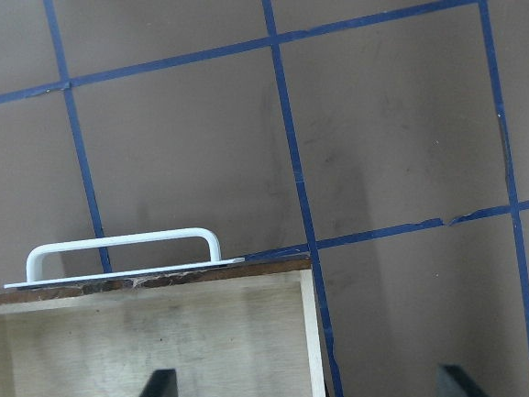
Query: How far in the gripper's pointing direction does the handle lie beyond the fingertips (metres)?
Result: Roughly 0.208 meters ahead of the tips.
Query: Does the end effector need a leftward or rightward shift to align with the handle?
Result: Left, no doubt.
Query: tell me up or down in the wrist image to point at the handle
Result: Head up to aim at the handle.
